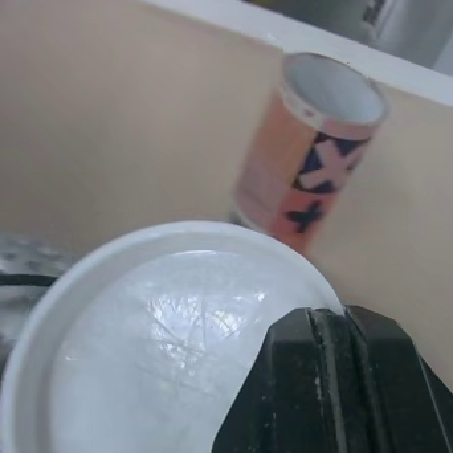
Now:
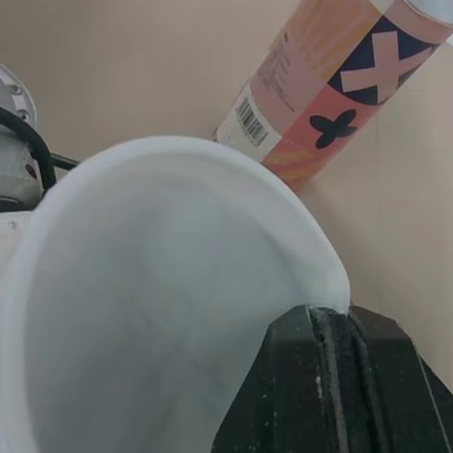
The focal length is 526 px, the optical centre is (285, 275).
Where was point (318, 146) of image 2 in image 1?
[299, 231]
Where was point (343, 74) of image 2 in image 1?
[302, 177]
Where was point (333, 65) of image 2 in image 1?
[291, 173]
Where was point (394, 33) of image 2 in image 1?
[330, 141]
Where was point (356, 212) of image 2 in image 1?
[351, 272]
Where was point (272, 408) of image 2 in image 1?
on the gripper
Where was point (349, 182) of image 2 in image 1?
[339, 247]
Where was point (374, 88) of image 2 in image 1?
[328, 181]
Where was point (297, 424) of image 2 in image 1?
on the gripper
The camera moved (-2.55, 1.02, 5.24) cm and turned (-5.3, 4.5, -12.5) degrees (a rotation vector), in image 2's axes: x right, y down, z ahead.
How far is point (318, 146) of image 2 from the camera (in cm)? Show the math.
In image 1: (299, 231)
Lens distortion: small
Corrected for the turn = (299, 231) rotated by (5.3, -4.5, 12.5) degrees = (273, 181)
Disparity in x = 273 − 318 = -45 px
Pixels from centre = 273 − 285 = -12 px
Depth = (focal length × move right − pixels from centre × move ahead) ÷ disparity = (526 × (-2.55) − (-12) × 5.24) ÷ (-45) = (-1341.3 − (-62.88)) ÷ (-45) = -1278.42 ÷ (-45) = 28.4 cm
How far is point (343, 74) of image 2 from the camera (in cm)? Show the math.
In image 1: (302, 177)
Lens distortion: small
Corrected for the turn = (302, 177) rotated by (5.3, -4.5, 12.5) degrees = (288, 128)
Disparity in x = 288 − 343 = -55 px
Pixels from centre = 288 − 285 = 3 px
Depth = (focal length × move right − pixels from centre × move ahead) ÷ disparity = (526 × (-2.55) − 3 × 5.24) ÷ (-55) = (-1341.3 − 15.72) ÷ (-55) = -1357.02 ÷ (-55) = 24.7 cm
